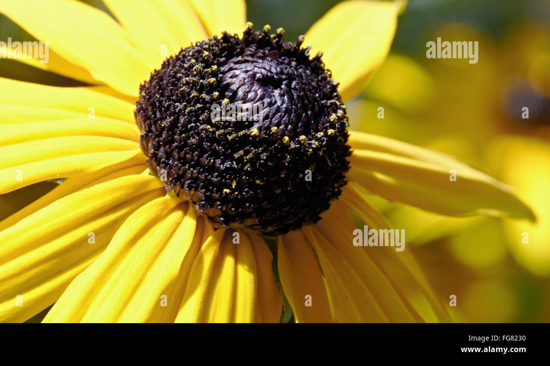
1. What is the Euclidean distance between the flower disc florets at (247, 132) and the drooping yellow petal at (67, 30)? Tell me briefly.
About 0.019 m.
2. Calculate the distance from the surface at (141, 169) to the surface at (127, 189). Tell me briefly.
Looks like 0.004 m.
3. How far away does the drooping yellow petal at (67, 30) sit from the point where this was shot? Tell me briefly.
0.077 m from the camera.
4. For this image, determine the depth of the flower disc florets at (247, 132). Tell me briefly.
0.068 m or so.
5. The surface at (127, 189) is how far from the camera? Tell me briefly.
Maybe 0.069 m.
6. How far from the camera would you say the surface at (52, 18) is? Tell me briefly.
0.078 m.
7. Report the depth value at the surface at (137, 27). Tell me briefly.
0.081 m.
